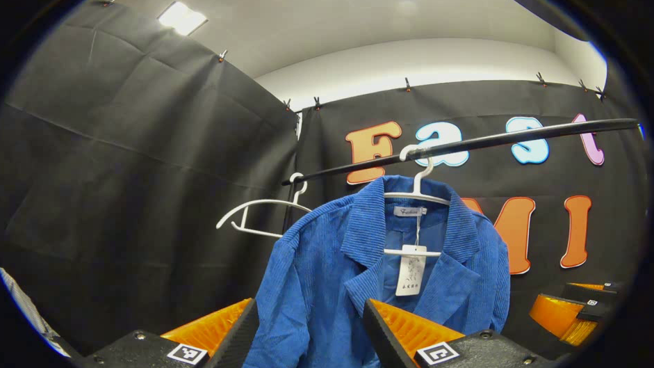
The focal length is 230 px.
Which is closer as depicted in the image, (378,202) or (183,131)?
(378,202)

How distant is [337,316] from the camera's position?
25.3 cm

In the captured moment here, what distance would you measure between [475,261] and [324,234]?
0.22 meters

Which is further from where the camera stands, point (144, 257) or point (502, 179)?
point (502, 179)

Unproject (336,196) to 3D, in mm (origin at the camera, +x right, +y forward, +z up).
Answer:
(44, 999, -64)

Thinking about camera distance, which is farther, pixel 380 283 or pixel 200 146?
pixel 200 146

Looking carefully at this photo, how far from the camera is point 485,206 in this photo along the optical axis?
0.63 metres

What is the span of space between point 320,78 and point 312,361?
243.6 centimetres

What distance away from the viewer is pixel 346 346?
0.768 feet

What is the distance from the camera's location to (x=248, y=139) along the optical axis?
3.075 ft

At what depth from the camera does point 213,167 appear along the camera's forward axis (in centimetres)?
75.2

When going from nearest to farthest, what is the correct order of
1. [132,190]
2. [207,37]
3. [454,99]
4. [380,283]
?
[380,283] < [132,190] < [454,99] < [207,37]

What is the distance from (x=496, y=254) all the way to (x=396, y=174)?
67.7 cm

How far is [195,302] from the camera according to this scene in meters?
0.57

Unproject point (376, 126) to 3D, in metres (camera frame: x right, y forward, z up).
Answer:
(0.237, 1.011, 0.308)

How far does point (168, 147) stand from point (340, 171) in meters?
0.56

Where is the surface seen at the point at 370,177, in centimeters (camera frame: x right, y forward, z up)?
(18.8, 94.1, 3.4)

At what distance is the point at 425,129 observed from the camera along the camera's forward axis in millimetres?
873

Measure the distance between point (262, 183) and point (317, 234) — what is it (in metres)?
0.75

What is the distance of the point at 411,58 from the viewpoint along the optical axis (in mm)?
1687

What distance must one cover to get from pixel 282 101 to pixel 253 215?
77.9cm

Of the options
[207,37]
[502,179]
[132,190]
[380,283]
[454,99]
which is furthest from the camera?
[207,37]

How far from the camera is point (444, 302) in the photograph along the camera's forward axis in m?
0.23
